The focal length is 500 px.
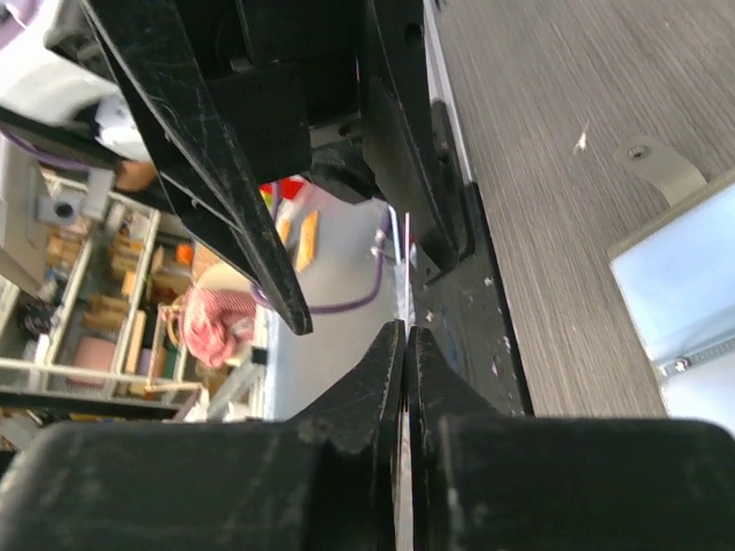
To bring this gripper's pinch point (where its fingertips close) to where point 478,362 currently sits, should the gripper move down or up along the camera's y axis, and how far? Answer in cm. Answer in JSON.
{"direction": "down", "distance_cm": 4.8}

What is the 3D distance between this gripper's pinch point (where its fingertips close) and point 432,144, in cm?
6.9

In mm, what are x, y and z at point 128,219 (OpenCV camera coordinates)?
(-2001, -469, 4374)

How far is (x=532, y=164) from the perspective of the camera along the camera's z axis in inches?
14.55

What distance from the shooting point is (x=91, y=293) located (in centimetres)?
404.0

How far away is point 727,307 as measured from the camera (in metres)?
0.209

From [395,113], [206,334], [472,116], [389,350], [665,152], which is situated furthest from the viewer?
[206,334]

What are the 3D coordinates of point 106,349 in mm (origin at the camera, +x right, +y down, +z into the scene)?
(-1943, 555, 3899)

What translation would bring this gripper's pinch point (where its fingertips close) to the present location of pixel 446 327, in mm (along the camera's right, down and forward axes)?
(55, 26, 262)

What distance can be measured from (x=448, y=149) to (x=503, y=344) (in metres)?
0.211

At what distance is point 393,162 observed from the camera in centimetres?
18.9

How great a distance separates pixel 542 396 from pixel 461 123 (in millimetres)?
284

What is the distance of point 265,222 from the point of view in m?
0.157

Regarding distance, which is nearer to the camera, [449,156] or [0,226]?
[449,156]

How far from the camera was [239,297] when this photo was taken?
1759 millimetres

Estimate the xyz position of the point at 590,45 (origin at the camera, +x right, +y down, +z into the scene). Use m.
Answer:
(0.161, -0.167, 0.343)

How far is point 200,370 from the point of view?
3760 mm

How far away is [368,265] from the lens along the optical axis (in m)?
0.578

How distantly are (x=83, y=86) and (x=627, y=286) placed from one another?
1.208 feet

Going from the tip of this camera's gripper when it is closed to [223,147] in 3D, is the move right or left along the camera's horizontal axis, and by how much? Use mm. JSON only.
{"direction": "left", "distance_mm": 54}

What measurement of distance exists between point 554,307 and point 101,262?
4.499 meters

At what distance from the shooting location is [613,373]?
264 mm

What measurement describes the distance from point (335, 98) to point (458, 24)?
40.2cm

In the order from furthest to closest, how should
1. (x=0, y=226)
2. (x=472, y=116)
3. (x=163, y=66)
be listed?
(x=0, y=226) → (x=472, y=116) → (x=163, y=66)

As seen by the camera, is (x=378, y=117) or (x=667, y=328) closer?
(x=378, y=117)

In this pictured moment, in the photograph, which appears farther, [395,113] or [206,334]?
[206,334]

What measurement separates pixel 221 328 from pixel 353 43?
1620 millimetres
